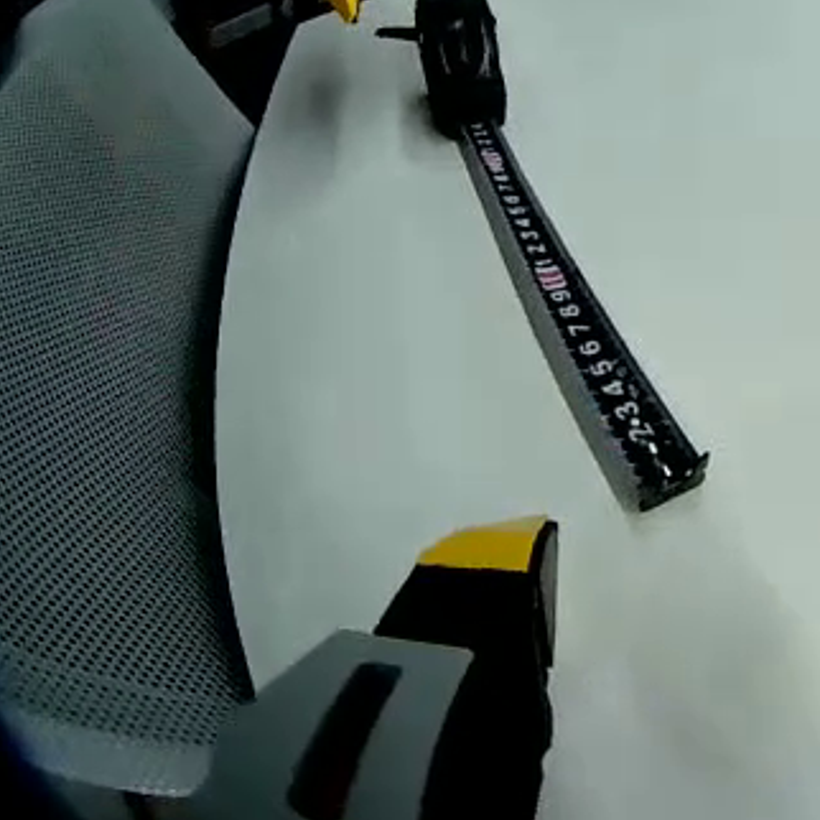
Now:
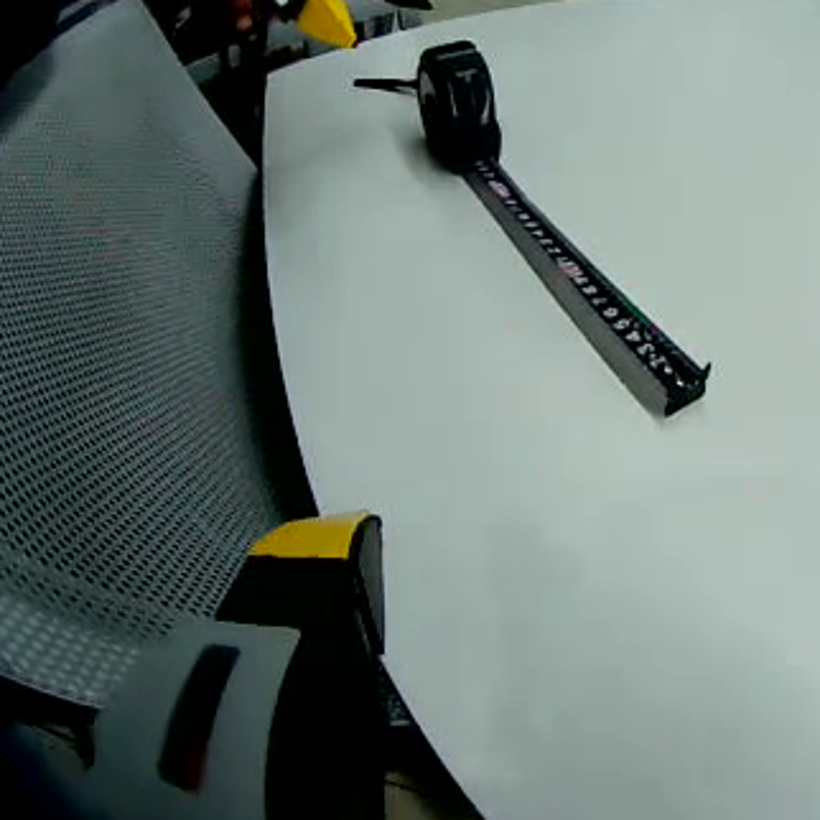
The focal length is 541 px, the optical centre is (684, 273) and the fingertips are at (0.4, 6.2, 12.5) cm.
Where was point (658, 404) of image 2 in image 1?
[632, 494]
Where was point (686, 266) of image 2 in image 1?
[715, 276]
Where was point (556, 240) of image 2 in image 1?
[543, 234]
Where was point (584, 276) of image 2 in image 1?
[567, 287]
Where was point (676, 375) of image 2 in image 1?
[662, 457]
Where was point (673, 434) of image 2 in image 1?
[649, 538]
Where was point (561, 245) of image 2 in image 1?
[548, 242]
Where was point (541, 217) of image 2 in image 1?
[532, 201]
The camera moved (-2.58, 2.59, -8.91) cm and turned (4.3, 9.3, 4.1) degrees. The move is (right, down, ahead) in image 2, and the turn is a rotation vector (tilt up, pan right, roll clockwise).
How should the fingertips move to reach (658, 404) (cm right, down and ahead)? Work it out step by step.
Match in image 1: (632, 494)
Lens distortion: small
Corrected for the turn = (632, 494) rotated by (-4.3, -9.3, -4.1) degrees = (556, 557)
Parallax in y = 557 − 404 = 153 px
Pixels from centre = 557 − 273 = 284 px
Depth = (focal length × move down − pixels from centre × move ahead) ÷ parallax = (541 × 2.59 − 284 × (-8.91)) ÷ 153 = (1401.19 − (-2530.44)) ÷ 153 = 3931.63 ÷ 153 = 25.7 cm
Right of the camera ≈ -1.2 cm
Down from the camera ≈ 6.4 cm
From the fingertips = (right, down, depth) − fingertips = (-1.2, 6.4, 25.7) − (0.4, 6.2, 12.5) = (-1.6, 0.2, 13.2) cm
Between the fingers? no
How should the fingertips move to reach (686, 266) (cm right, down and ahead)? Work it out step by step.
Match in image 1: (715, 276)
Lens distortion: small
Corrected for the turn = (715, 276) rotated by (-4.3, -9.3, -4.1) degrees = (629, 318)
Parallax in x = 629 − 686 = -57 px
Pixels from centre = 629 − 684 = -55 px
Depth = (focal length × move right − pixels from centre × move ahead) ÷ parallax = (541 × (-2.58) − (-55) × (-8.91)) ÷ (-57) = (-1395.78 − 490.05) ÷ (-57) = -1885.83 ÷ (-57) = 33.1 cm
Right of the camera = (x − centre x) × depth ÷ focal length = (686 − 684) × 33.1 ÷ 541 = 0.1 cm
Down from the camera = (y − centre y) × depth ÷ focal length = (266 − 273) × 33.1 ÷ 541 = -0.4 cm
From the fingertips = (right, down, depth) − fingertips = (0.1, -0.4, 33.1) − (0.4, 6.2, 12.5) = (-0.3, -6.6, 20.6) cm
Between the fingers? no
